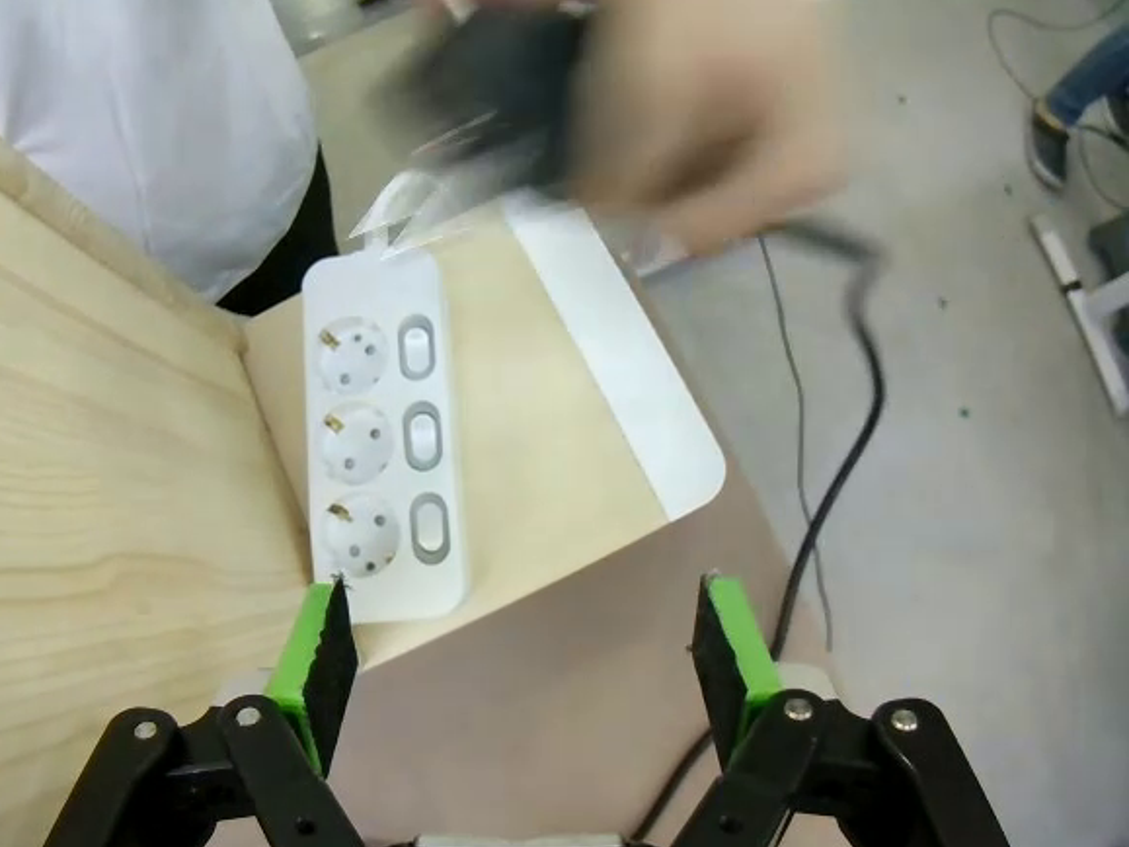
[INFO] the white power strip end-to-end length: 17.3 centimeters
